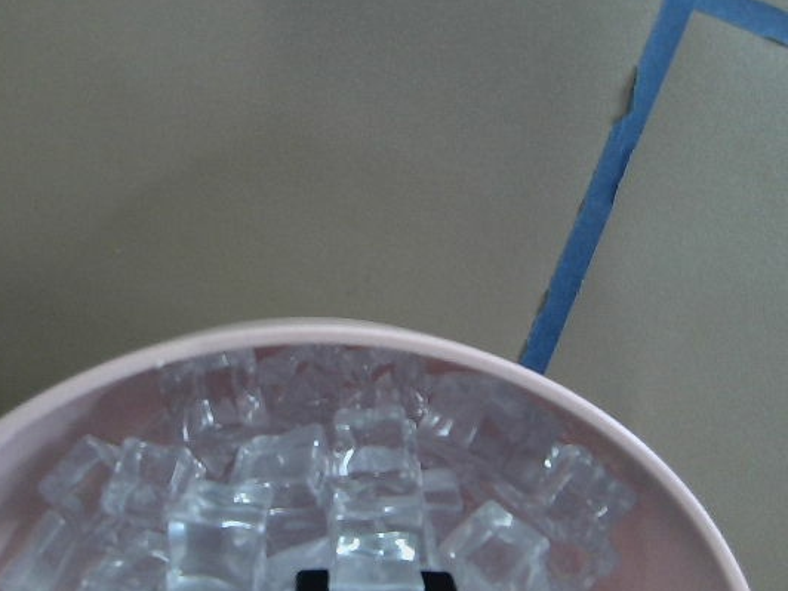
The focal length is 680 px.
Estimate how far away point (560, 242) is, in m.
0.229
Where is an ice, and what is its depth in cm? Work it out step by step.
Location: (216, 522)
Endpoints: (169, 538), (264, 542)
Size in the image = √((264 − 169)² + (542 − 538)²) = 95 px
Physical size ≈ 2.3 cm
Depth = focal length × physical size / size in the image = 680 × 2.3 / 95 = 16.5 cm
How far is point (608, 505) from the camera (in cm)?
16.6
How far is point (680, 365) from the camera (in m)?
0.236
